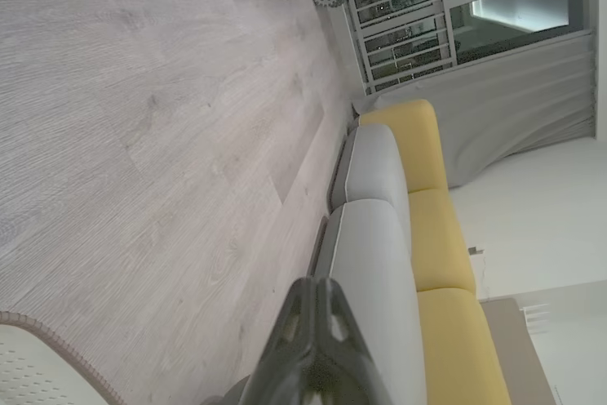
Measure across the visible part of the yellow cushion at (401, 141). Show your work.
Physical span ≈ 63.4 cm
Edges: (395, 105), (410, 191)
Span in pixels = √((410 − 395)² + (191 − 105)²) = 87 px
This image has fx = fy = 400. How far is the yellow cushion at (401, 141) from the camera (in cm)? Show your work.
Distance from the camera = focal length × physical span ÷ span in pixels = 400 × 63.4 ÷ 87 = 291.5 cm
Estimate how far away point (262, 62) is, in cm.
150.5
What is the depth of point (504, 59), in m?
3.34
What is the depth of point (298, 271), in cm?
144.5
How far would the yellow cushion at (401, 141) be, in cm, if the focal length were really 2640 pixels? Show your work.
Distance from the camera = focal length × physical span ÷ span in pixels = 2640 × 63.4 ÷ 87 = 1923.9 cm
